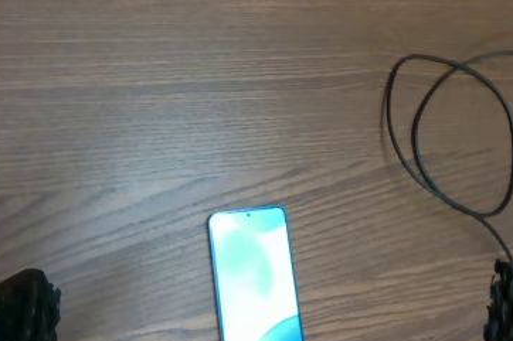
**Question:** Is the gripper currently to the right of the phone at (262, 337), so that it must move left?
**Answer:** yep

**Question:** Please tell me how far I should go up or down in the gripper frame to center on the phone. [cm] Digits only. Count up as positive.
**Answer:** -27.3

